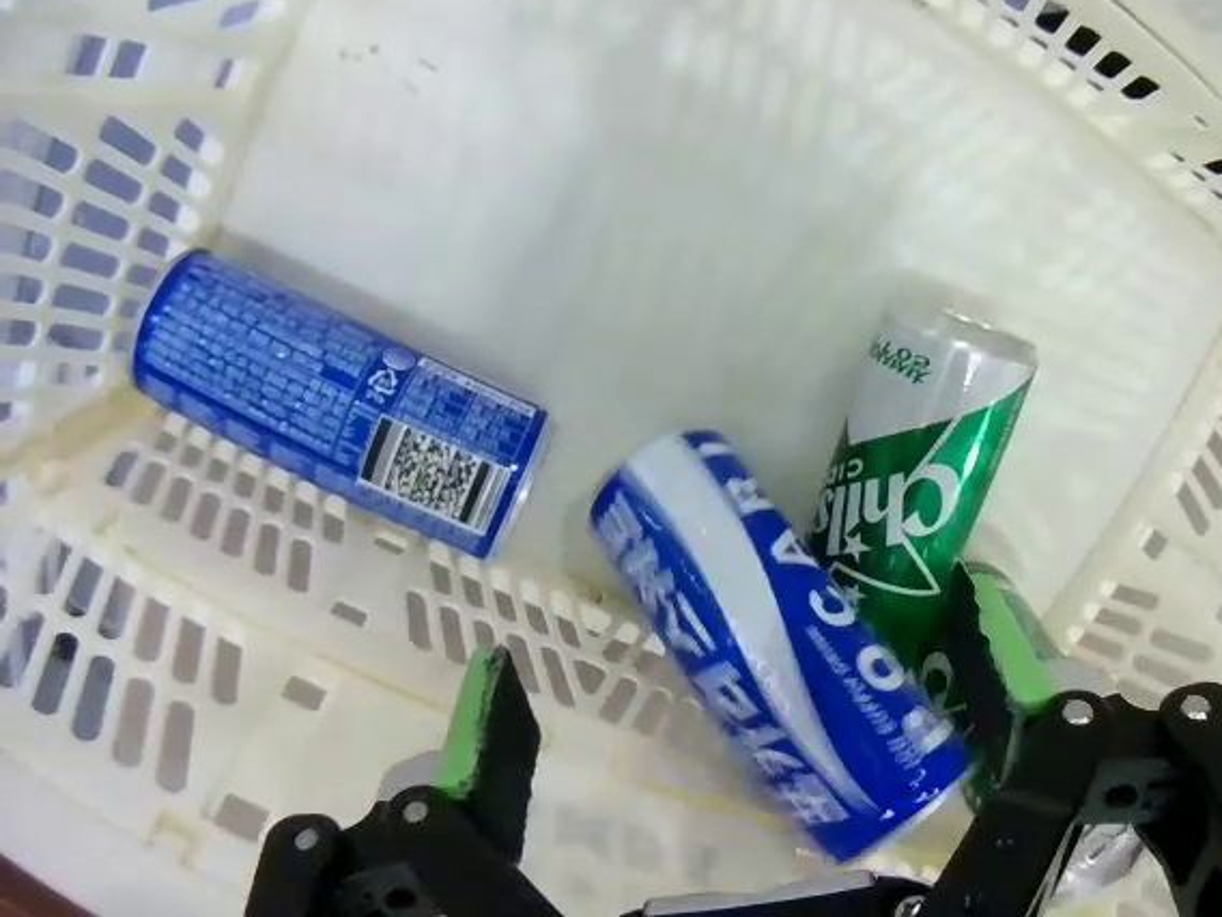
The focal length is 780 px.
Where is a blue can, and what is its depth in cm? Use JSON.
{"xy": [820, 707], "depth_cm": 20.0}
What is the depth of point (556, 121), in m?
0.228
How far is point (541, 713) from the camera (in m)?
0.210
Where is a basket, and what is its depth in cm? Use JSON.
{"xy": [624, 143], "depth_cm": 23.2}
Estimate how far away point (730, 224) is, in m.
0.243
